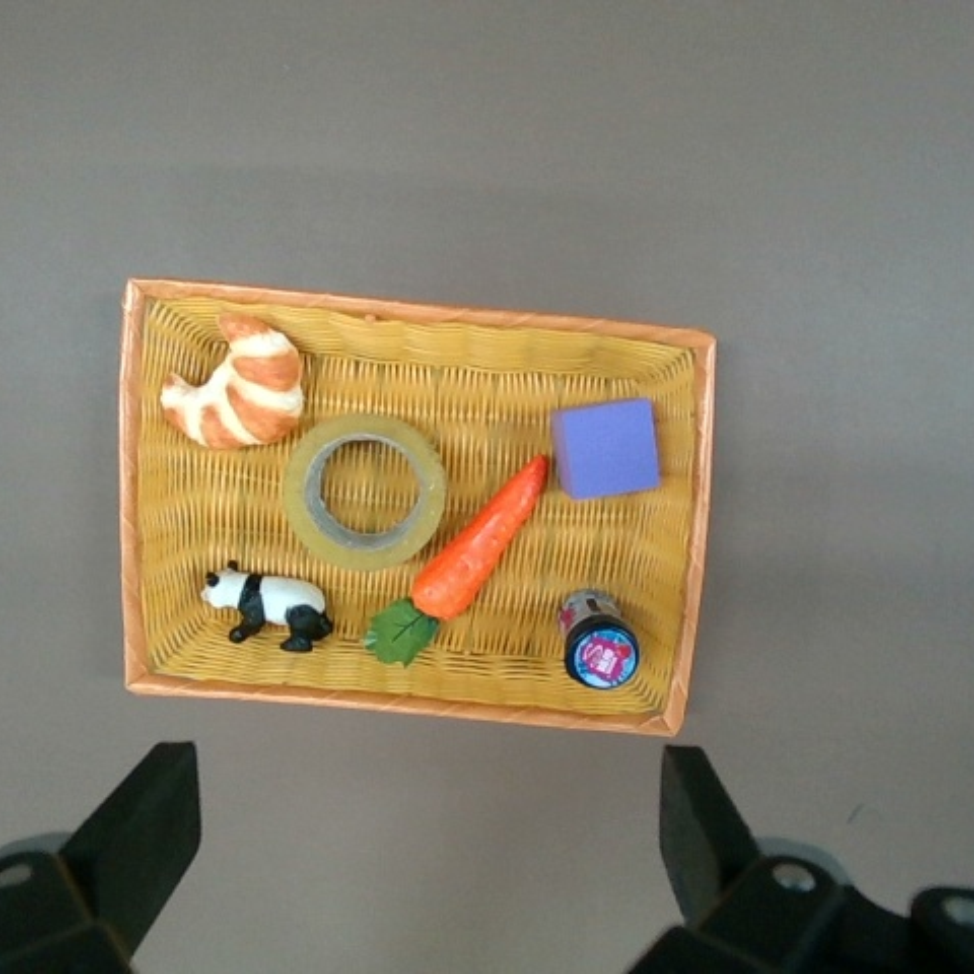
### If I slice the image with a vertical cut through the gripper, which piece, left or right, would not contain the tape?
right

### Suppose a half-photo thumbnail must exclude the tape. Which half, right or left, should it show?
right

